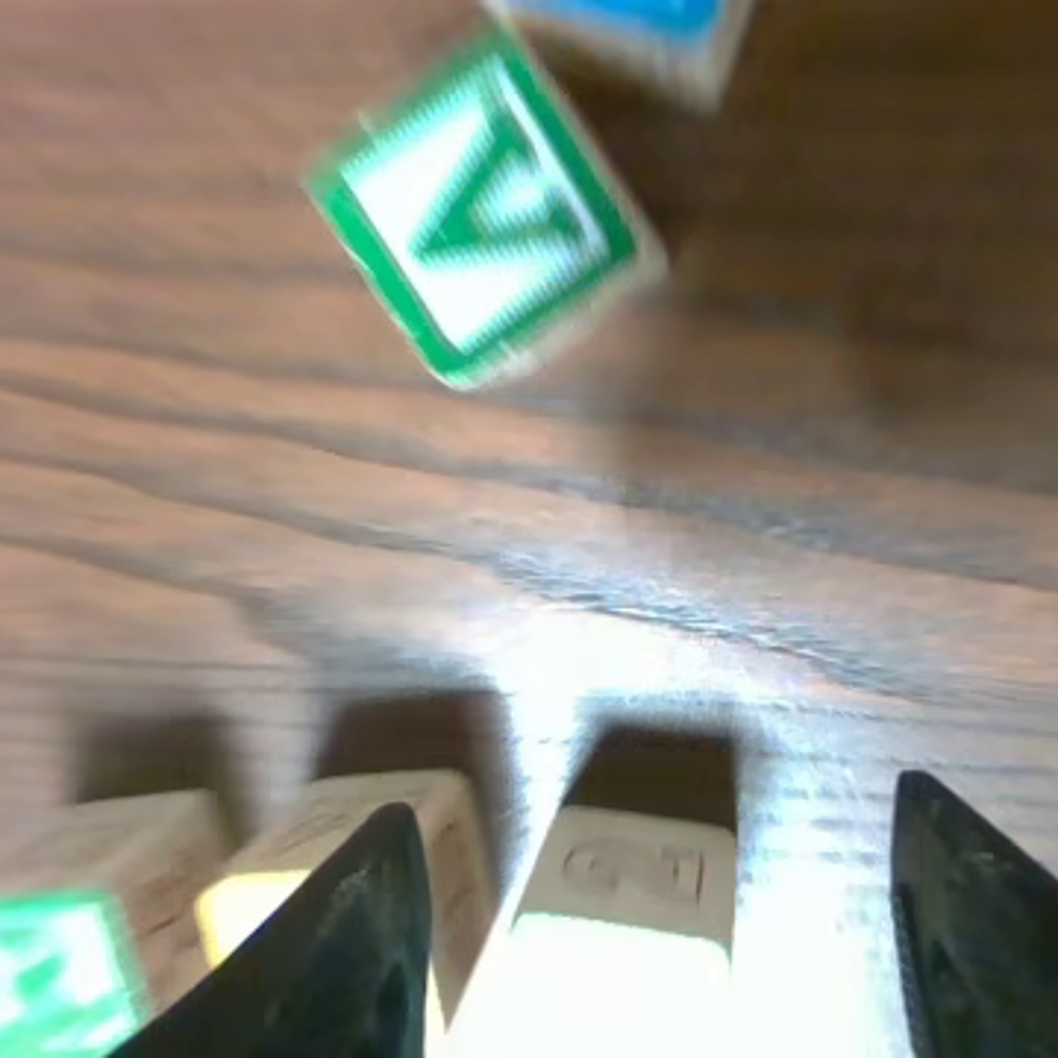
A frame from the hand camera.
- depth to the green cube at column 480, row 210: 10.9 cm
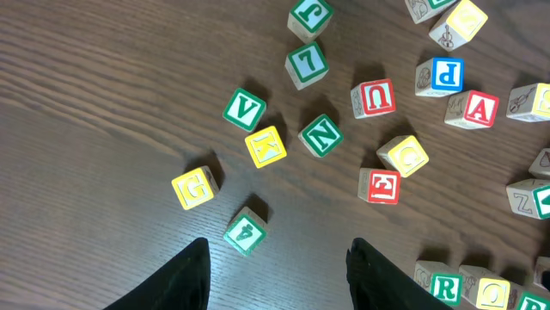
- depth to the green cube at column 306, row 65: 25.2 cm
